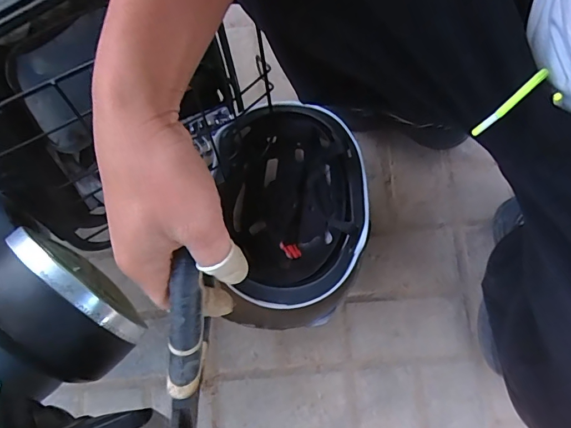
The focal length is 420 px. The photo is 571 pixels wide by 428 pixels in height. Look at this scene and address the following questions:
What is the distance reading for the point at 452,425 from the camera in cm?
60.3

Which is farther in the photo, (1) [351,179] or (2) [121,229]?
(1) [351,179]

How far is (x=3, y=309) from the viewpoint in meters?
0.311

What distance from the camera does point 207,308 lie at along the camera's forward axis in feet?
0.890

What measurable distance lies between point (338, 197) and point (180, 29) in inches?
15.98

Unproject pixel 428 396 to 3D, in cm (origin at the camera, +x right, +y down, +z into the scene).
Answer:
(21.0, 26.7, 61.0)

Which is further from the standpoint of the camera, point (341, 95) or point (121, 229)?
point (341, 95)

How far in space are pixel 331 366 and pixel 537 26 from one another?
1.619 ft

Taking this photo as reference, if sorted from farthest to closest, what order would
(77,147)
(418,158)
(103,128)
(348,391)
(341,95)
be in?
1. (418,158)
2. (348,391)
3. (77,147)
4. (341,95)
5. (103,128)

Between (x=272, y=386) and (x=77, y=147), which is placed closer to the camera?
(x=77, y=147)

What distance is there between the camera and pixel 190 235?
21.7 centimetres

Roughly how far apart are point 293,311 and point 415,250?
24.2 cm

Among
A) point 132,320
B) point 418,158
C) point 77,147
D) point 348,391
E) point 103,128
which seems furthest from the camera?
point 418,158

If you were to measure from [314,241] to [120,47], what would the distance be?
456 mm

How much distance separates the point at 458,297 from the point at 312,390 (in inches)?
10.40

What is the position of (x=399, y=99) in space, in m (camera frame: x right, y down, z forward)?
(0.123, -0.124, 0.450)

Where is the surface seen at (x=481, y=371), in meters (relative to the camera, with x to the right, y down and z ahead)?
(0.293, 0.235, 0.621)

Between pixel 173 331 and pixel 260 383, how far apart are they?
41.7 cm

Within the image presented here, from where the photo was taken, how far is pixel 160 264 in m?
0.233

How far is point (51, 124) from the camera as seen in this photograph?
50.4 centimetres

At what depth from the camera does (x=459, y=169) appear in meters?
0.688

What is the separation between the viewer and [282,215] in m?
0.641

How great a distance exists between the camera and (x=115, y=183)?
213 mm
